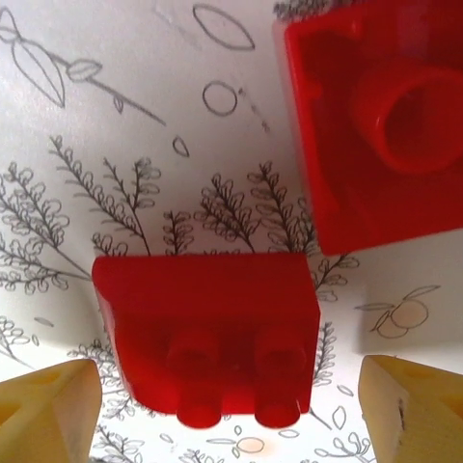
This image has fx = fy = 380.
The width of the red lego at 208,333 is 41 mm.
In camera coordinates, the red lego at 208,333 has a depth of 72 mm.
